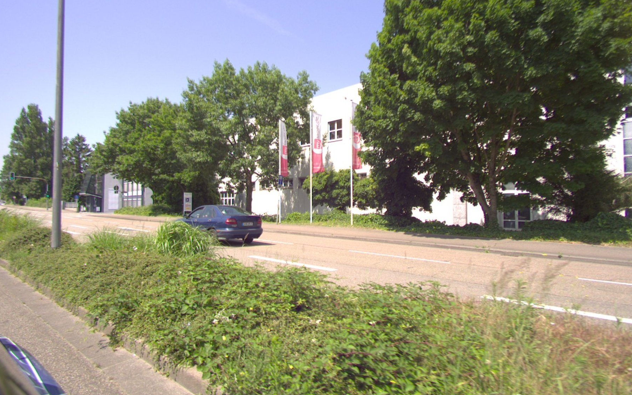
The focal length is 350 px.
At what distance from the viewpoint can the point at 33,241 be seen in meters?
8.45

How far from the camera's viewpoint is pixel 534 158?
1470cm

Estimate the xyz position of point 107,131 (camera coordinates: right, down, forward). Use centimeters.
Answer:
(-2939, -902, 4878)

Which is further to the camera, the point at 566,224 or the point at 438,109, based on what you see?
the point at 566,224

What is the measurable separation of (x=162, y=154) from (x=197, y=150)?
15.9 metres

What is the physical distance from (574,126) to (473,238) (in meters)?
5.25

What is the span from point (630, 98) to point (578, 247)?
16.2 feet

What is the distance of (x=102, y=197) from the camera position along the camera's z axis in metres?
74.9

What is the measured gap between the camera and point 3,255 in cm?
791

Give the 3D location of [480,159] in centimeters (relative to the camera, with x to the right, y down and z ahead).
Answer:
(828, -187, 1788)

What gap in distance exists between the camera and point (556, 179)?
1617cm

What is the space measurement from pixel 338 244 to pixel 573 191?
10995 mm

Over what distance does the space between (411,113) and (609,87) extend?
238 inches

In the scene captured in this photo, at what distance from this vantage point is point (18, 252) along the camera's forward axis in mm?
7478

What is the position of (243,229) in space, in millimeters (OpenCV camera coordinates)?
(-2243, 980, 10913)

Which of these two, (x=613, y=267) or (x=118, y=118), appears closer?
(x=613, y=267)

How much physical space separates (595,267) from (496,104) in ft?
22.9

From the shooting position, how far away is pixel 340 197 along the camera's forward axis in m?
24.4

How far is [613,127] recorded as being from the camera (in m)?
11.7

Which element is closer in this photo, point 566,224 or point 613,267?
point 613,267

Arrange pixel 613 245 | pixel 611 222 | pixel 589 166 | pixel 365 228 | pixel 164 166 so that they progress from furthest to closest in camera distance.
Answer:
pixel 164 166
pixel 365 228
pixel 611 222
pixel 589 166
pixel 613 245

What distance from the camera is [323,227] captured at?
20.8m

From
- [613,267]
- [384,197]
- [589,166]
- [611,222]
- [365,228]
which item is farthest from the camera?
[384,197]
